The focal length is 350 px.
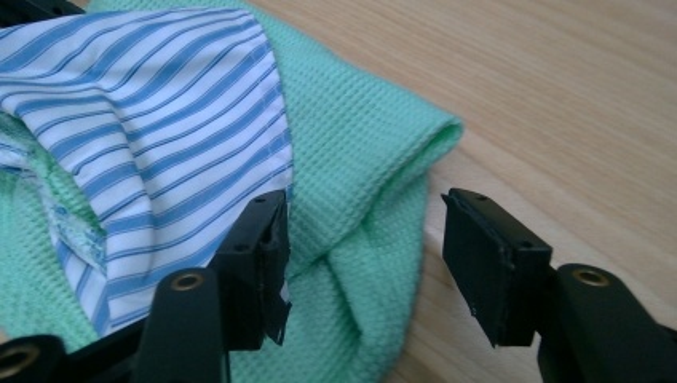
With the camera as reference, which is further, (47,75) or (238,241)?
(47,75)

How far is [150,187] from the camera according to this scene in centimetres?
10.0

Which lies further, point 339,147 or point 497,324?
point 339,147

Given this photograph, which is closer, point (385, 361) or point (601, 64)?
point (385, 361)

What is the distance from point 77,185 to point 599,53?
205 millimetres

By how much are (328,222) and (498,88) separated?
0.329ft

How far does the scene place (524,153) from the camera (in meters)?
0.129

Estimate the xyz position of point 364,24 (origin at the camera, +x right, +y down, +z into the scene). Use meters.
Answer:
(0.013, -0.077, 0.161)

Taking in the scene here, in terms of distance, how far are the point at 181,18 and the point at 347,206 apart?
97 mm

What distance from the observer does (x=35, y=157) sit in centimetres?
10.1

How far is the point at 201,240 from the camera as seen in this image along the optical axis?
0.309 feet

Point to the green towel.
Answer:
[360, 160]

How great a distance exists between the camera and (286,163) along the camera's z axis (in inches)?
3.98

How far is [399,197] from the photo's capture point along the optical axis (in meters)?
0.096

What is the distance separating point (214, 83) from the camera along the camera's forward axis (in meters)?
0.119

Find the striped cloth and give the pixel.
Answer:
(162,120)

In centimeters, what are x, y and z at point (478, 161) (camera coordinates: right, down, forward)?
(5.2, -1.1, 12.8)

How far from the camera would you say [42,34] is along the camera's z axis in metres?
0.114

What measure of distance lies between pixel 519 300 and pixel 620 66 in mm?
139
